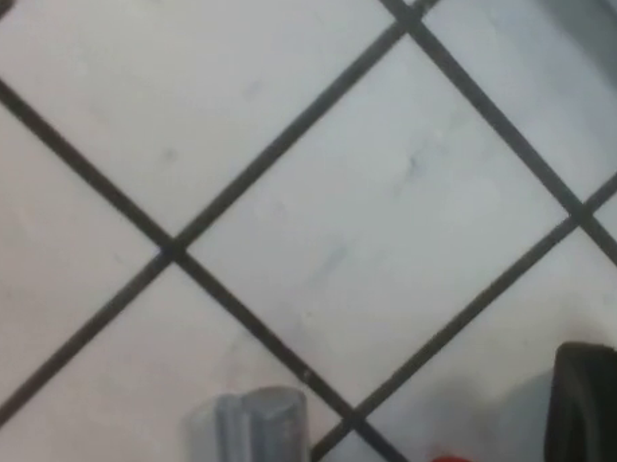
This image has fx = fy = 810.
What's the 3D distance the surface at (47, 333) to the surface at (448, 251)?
Approx. 0.06 m.
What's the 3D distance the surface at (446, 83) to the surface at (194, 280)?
Approx. 0.05 m.
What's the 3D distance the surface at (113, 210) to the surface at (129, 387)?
Approx. 0.03 m.
